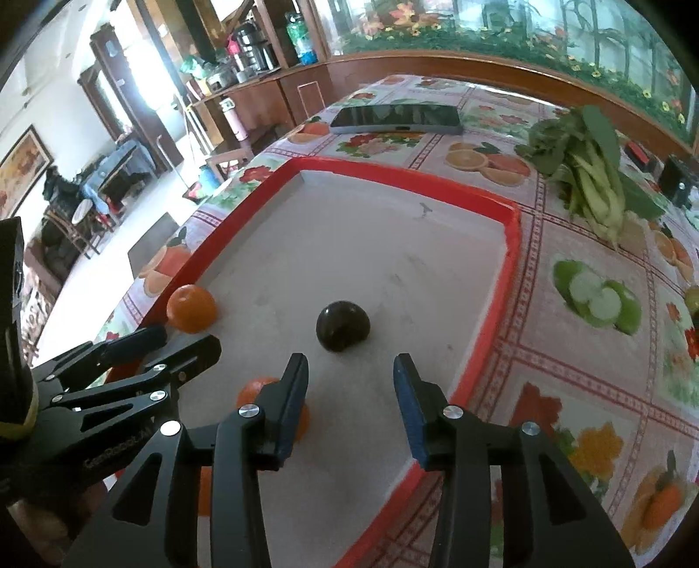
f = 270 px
What gripper opening do I need for the dark round fruit? Use centimeters. Round it. Leave out the unit.
Answer:
3
Report the depth value at the tray. Use centimeters. Round it. Leave out the unit.
Answer:
12
